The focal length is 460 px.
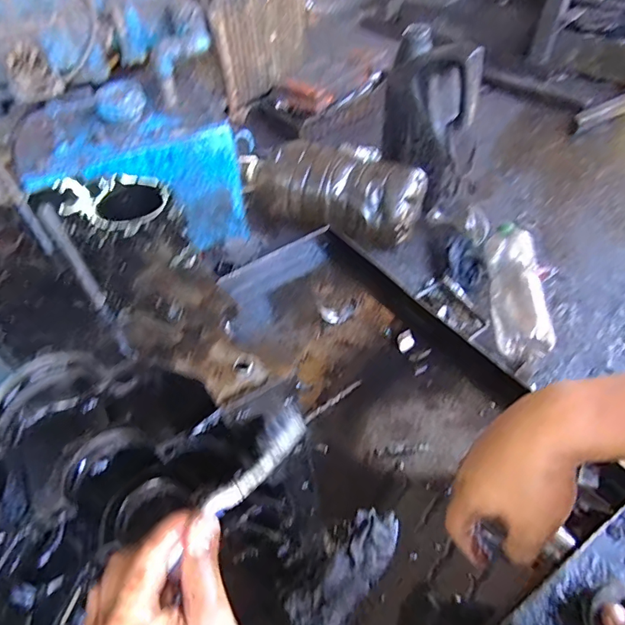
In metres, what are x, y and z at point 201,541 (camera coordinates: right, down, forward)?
(-0.069, 0.143, 0.288)

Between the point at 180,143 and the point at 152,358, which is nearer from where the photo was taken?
the point at 152,358

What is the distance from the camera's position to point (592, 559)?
61.0 cm

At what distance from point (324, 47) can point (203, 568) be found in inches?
75.52

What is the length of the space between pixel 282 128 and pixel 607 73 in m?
1.12

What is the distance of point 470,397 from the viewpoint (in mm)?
755

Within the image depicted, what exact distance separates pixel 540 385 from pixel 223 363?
661 millimetres

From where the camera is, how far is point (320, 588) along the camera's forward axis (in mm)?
570

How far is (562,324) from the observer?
85.5 cm

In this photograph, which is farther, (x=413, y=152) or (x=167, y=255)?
(x=413, y=152)

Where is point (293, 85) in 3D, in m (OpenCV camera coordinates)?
(-0.049, -0.597, 1.218)

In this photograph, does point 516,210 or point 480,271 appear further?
point 516,210

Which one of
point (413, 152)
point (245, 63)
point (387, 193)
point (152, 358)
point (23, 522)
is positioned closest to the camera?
point (152, 358)

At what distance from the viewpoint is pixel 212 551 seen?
0.29m

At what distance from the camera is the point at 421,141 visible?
3.241ft

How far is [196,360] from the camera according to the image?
0.936ft

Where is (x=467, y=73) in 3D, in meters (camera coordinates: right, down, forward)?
(0.282, -0.434, 0.847)

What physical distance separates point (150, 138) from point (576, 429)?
0.76 m

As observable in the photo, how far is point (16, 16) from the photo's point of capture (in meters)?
0.74

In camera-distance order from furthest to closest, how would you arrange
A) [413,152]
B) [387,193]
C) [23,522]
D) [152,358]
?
[413,152] → [387,193] → [23,522] → [152,358]

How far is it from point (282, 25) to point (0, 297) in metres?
1.22

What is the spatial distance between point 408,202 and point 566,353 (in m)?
0.39

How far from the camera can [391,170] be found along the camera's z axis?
2.858 ft
